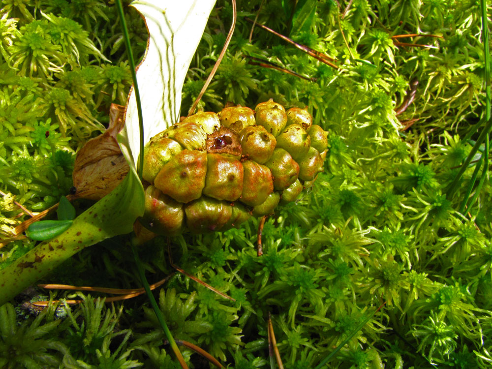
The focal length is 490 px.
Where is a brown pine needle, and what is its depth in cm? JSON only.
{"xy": [101, 290], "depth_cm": 13.0}
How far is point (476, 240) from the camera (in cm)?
15.4
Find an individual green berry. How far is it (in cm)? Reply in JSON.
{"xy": [183, 176], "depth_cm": 10.8}
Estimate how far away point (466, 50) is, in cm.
18.8
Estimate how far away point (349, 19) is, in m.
0.184
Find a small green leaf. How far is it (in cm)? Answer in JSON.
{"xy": [47, 229], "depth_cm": 11.0}
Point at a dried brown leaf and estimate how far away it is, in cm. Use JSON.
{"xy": [101, 161], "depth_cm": 12.2}
